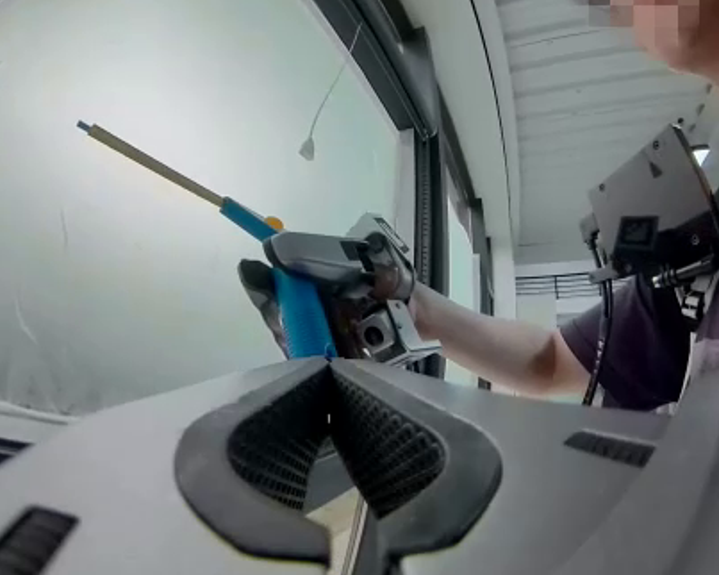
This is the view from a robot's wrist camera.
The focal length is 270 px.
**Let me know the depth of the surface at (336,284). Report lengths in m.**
around 0.222 meters

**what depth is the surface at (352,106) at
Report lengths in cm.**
around 52.9 centimeters

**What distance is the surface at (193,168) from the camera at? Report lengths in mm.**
around 244 millimeters

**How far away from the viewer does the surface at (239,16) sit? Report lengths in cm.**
around 24.7 centimeters

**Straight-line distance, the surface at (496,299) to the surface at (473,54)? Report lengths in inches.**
around 95.4 inches

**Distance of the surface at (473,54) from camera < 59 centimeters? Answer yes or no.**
no

